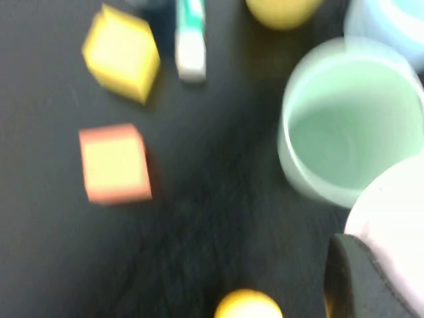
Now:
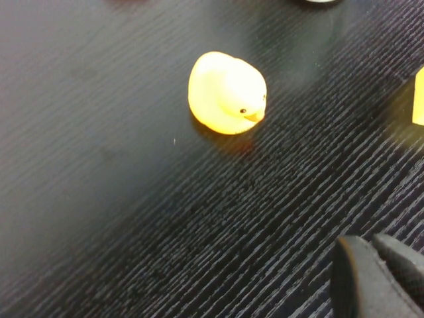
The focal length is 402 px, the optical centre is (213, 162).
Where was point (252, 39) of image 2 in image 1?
[260, 250]
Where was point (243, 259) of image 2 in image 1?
on the gripper
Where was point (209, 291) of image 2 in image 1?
on the gripper
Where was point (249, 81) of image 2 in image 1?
out of view
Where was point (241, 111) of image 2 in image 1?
out of view
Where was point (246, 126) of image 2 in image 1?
out of view
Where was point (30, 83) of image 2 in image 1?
out of view
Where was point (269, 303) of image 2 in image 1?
out of view
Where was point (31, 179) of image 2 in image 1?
out of view
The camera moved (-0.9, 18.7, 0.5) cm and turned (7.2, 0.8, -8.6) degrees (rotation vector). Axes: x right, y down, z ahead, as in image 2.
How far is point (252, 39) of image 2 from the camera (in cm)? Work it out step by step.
Same point in image 1: (260, 250)
Lens distortion: small
Without the rotation = (260, 250) rotated by (-7.2, -0.8, 8.6) degrees = (238, 310)
Shift in y = 310 − 39 = 271 px
Pixels from centre = 310 − 162 = 148 px
Depth = (focal length × move down − pixels from centre × move ahead) ÷ shift = (402 × 18.7 − 148 × 0.5) ÷ 271 = (7517.4 − 74) ÷ 271 = 7443.4 ÷ 271 = 27.5 cm
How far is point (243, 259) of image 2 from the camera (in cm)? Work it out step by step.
Same point in image 1: it moves with the camera, so can't triangulate
Depth ≈ 9.6 cm
